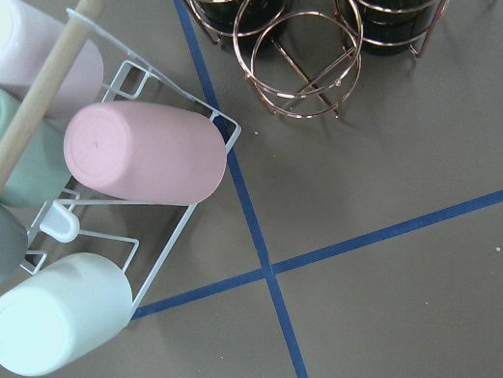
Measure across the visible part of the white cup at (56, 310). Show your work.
Actual span ≈ 5.9 cm
Opposite edges: (35, 275), (82, 354)
Span in the image = √((82 - 35)² + (354 - 275)²) = 92 px
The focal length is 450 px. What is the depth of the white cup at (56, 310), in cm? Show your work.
Distance = focal length · actual span / span in the image = 450 · 5.9 / 92 = 28.9 cm
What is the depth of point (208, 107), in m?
0.419
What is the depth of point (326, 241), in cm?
40.5
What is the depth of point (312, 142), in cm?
40.9
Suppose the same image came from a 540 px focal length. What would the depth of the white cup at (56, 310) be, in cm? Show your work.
Distance = focal length · actual span / span in the image = 540 · 5.9 / 92 = 34.6 cm
